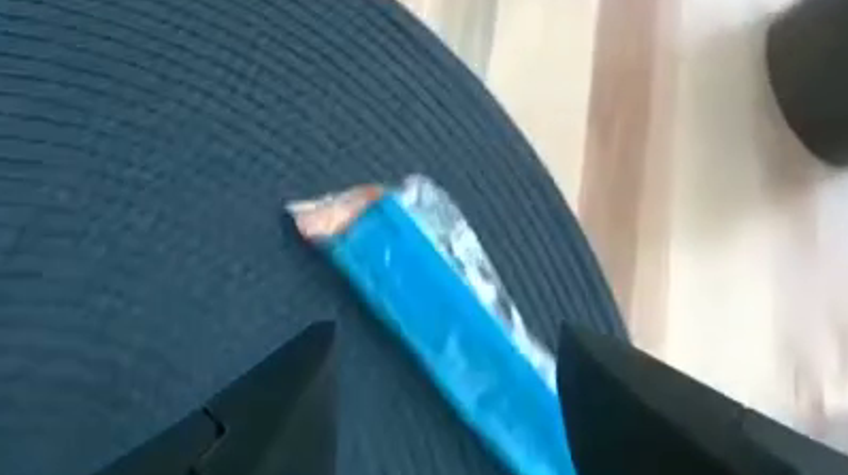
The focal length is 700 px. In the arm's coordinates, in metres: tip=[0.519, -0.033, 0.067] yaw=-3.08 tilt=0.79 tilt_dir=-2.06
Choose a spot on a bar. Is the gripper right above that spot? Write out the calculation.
Bar: at (452, 344)
Where the gripper would land: (289, 379)
Gap right in the picture ≈ 0.040 m
Gap up in the picture ≈ 0.010 m
Picture right, in the arm's axes = (cos(yaw), sin(yaw)) = (cos(-3.08), sin(-3.08)) = (-0.998, -0.062)
Picture up, in the arm's axes = (-sin(yaw), cos(yaw)) = (0.062, -0.998)
Move = gap right × picture right + gap up × picture up = 0.040 × (-0.998, -0.062) + 0.010 × (0.062, -0.998) = (-0.039, -0.012) m
Target = tip + move = (0.519, -0.033) + (-0.039, -0.012) = (0.480, -0.045) m
Distance to move = √((-0.039)² + (-0.012)²) = 0.041 m
Lined up (within 0.02 m)? 0.041 ≥ 0.02, so no
